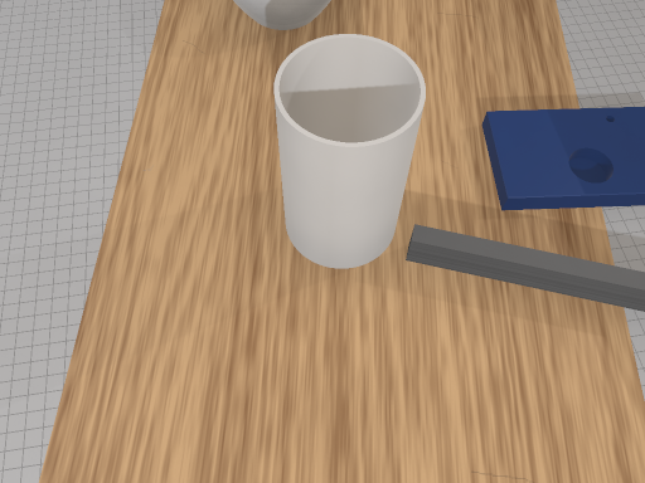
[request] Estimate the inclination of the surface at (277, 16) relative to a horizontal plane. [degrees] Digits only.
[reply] 64
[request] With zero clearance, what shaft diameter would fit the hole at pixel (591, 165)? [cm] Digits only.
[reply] 2.5
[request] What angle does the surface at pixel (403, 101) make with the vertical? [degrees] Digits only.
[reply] 0
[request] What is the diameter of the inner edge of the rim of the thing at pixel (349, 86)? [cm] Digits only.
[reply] 5.9
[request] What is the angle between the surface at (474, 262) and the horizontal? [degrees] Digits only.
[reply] 90
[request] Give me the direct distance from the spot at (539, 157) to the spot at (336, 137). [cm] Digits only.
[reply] 12.1
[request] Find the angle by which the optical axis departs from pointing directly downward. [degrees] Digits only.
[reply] 29
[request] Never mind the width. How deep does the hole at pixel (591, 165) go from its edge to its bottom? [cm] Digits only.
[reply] 1.0
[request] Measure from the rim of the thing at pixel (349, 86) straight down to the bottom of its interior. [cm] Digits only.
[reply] 10.0
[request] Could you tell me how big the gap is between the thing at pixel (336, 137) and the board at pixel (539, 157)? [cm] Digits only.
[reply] 6.2
